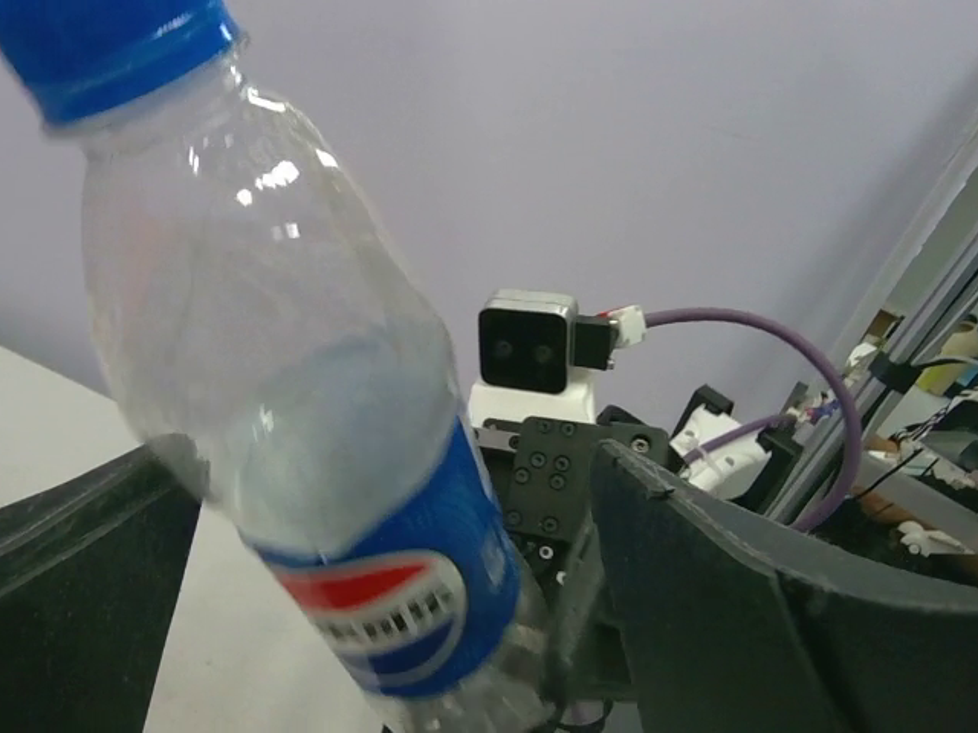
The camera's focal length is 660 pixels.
Estimate the straight-line distance from the gripper tips to the blue cap at pixel (95,52). Round it. Don't use digits. -> Ten centimetres.
